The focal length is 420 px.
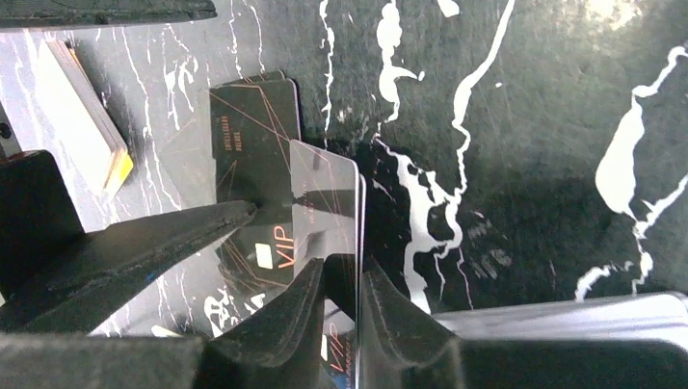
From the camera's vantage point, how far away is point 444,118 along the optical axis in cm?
12.8

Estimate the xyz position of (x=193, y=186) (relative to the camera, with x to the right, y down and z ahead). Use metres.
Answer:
(-0.079, -0.004, 0.220)

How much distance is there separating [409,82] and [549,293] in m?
0.077

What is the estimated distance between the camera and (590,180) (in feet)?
0.354

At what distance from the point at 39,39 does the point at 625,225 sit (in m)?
0.356

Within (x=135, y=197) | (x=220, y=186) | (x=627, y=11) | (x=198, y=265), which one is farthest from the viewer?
(x=135, y=197)

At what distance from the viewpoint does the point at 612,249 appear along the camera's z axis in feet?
0.358

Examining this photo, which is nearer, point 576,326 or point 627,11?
point 627,11

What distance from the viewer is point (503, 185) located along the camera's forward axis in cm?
12.2

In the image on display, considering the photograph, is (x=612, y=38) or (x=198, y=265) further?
(x=198, y=265)

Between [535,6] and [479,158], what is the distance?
0.042 metres

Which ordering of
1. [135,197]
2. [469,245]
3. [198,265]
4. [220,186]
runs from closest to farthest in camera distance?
1. [469,245]
2. [220,186]
3. [198,265]
4. [135,197]

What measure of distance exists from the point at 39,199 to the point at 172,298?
0.471ft

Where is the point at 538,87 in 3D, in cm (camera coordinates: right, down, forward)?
(5.1, -2.8, 10.9)

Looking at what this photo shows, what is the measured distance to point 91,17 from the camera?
0.124m

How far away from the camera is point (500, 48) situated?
0.113 m

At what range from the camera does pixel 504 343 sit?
0.035 m

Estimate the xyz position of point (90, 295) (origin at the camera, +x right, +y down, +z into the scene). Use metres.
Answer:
(-0.082, 0.033, 0.134)

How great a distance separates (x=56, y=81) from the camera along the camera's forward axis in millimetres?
264

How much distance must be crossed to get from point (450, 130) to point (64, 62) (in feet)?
0.821

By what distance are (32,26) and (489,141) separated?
0.132m

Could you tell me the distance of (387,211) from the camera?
0.151 meters

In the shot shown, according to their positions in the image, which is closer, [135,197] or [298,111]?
[298,111]
